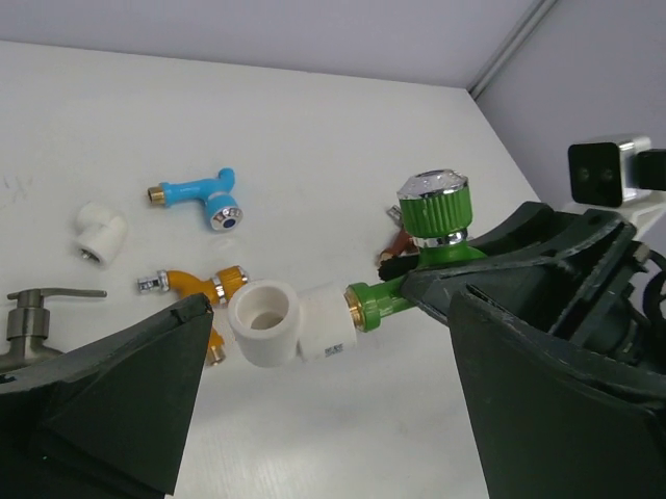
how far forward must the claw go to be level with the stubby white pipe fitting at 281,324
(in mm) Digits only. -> 19
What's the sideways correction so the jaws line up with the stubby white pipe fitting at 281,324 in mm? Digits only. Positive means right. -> -25
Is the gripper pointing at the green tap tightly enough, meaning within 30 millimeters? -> No
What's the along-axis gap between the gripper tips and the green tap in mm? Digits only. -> 74
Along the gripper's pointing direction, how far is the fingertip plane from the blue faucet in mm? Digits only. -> 244
